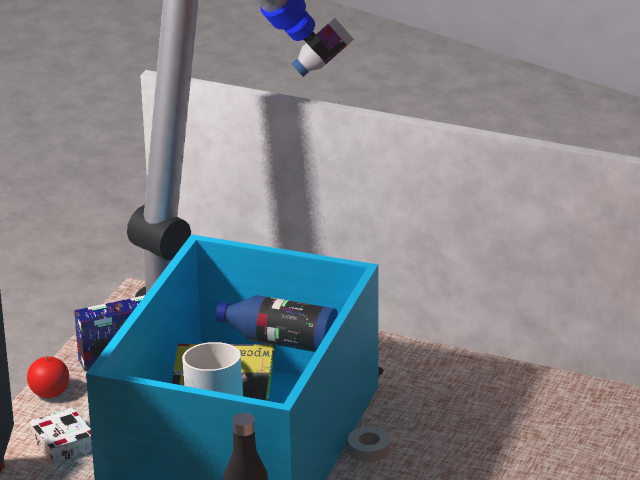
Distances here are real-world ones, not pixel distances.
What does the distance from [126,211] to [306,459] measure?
8.483 feet

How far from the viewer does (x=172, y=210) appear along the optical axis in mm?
3610

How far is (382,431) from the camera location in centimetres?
339.4

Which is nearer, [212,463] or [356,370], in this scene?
[212,463]

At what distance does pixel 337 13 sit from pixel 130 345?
353.2 cm

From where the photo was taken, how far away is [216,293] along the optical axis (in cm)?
352.6

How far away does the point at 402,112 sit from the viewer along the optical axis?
20.212 feet

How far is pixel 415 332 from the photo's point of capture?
3781 mm

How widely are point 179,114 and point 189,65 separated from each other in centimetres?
7.9

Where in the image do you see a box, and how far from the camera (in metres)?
(61, 435), 3.381 metres

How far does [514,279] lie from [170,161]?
0.581 m

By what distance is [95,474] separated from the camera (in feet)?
10.708

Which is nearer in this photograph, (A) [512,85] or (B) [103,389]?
(B) [103,389]

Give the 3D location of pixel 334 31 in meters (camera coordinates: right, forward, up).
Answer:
(0.024, 3.771, 0.344)

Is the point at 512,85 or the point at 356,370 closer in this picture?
the point at 356,370

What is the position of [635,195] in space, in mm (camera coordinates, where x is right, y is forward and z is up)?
(482, 3489, 68)

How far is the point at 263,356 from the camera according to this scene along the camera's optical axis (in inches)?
131.85

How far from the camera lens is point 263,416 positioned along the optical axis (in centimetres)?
311.1
